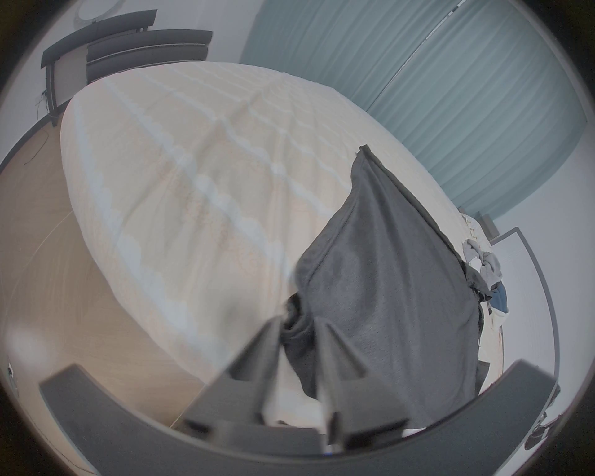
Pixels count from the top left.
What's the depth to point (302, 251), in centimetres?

12.7 centimetres

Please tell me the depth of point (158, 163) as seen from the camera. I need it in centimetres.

10.2 centimetres

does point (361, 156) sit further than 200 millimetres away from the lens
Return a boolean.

True

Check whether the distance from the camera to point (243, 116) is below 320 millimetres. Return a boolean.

True

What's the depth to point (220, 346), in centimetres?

7.6 centimetres

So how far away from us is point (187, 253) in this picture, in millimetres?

89 millimetres

